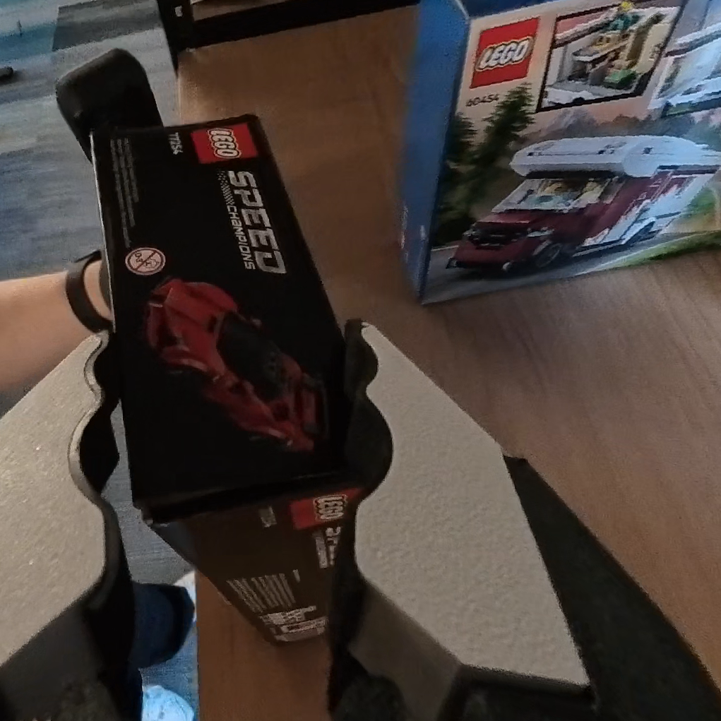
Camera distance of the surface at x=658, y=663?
about 71 millimetres
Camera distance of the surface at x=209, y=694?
about 327 millimetres
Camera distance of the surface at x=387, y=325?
about 480 millimetres
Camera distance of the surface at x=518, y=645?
about 69 millimetres
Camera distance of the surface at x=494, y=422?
about 437 millimetres
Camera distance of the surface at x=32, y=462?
about 81 millimetres
